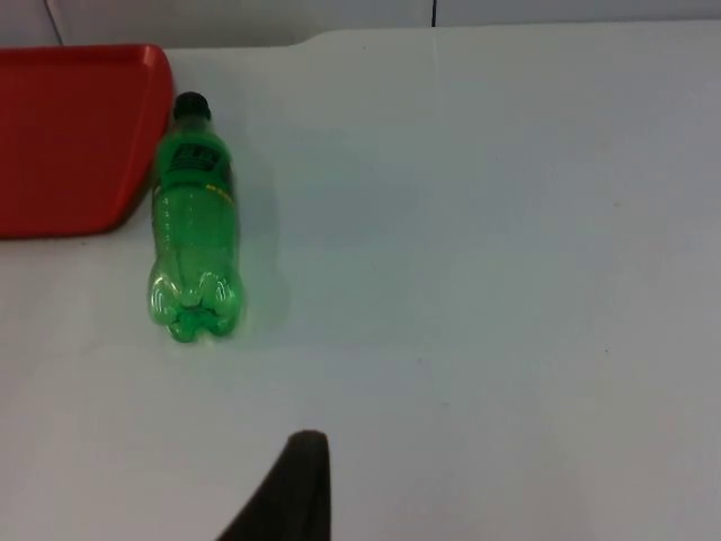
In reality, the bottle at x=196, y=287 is 0.06 m wide.
